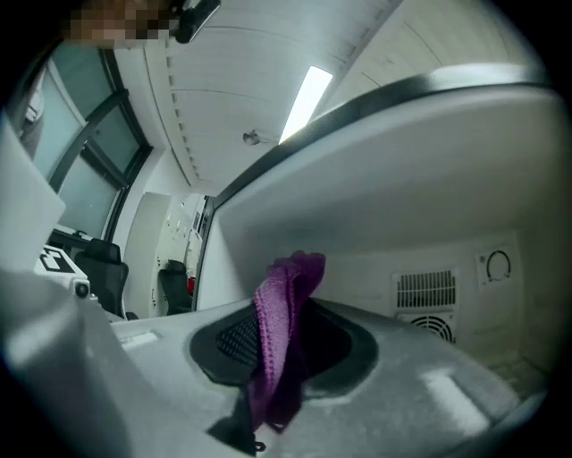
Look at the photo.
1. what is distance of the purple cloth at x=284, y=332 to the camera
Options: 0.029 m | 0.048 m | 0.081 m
0.081 m
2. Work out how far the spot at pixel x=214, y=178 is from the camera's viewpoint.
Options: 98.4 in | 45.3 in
98.4 in
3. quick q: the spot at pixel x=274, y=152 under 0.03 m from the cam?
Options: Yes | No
No
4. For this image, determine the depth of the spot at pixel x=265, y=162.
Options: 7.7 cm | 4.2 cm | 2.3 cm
7.7 cm
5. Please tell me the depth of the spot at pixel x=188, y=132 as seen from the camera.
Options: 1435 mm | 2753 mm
1435 mm
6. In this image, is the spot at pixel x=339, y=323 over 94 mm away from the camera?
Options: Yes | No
No
